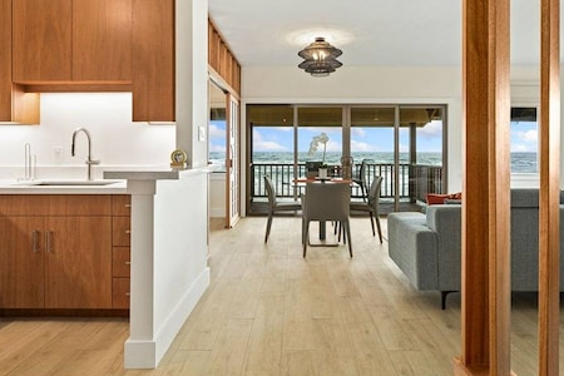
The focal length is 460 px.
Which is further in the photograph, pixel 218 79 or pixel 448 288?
pixel 218 79

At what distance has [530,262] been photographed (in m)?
3.26

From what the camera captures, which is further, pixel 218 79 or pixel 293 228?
pixel 293 228

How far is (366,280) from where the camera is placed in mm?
4095

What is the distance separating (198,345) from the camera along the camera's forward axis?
2.76 m

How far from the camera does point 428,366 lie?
96.2 inches

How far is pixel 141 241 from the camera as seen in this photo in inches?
97.6

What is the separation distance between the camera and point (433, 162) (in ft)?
27.0

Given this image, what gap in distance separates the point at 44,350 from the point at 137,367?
2.14 ft

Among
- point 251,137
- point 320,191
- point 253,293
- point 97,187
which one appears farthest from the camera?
point 251,137

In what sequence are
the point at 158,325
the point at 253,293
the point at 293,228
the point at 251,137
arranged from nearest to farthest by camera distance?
the point at 158,325
the point at 253,293
the point at 293,228
the point at 251,137

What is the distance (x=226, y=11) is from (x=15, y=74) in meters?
2.21

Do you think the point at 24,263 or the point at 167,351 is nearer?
the point at 167,351

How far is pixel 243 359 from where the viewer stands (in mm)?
2569

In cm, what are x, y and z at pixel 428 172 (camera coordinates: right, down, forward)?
(264, -29, 833)

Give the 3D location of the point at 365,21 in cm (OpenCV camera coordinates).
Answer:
(95, -190, 516)

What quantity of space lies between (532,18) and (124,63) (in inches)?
172

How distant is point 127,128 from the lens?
12.4 feet

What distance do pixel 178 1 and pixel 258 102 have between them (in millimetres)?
4644

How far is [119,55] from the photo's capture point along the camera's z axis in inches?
134

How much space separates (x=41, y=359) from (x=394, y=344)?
196 centimetres

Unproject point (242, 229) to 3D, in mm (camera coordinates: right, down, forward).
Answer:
(-563, 594, 6722)

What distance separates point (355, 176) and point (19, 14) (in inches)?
234
